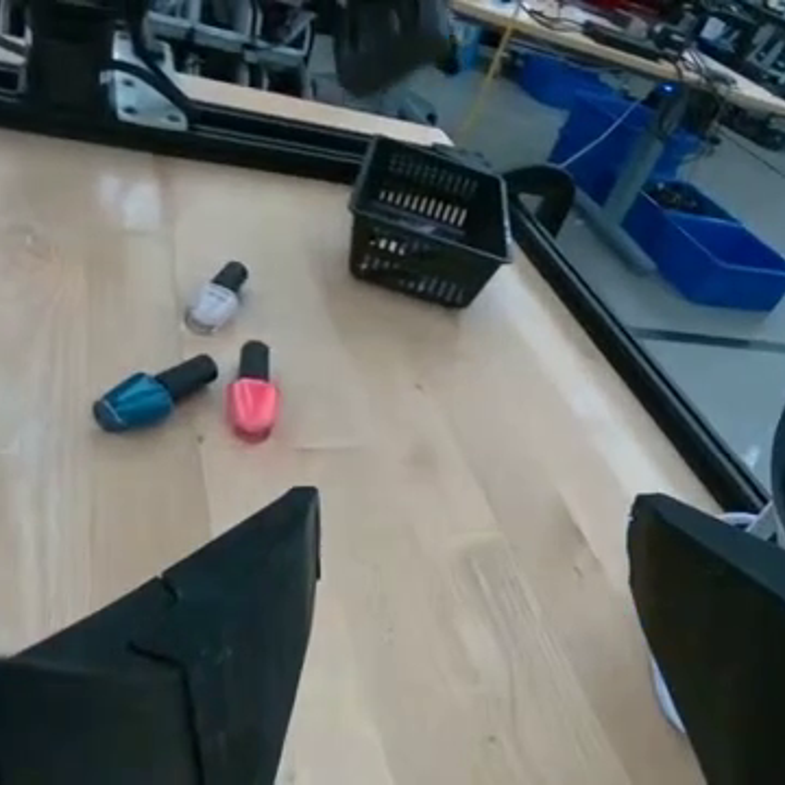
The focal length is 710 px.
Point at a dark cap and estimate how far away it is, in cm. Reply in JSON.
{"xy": [190, 373], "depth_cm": 33.8}
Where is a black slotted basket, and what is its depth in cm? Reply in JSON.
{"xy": [428, 203], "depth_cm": 58.6}
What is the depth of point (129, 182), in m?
0.487
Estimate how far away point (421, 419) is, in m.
0.393
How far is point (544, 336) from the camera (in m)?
0.509
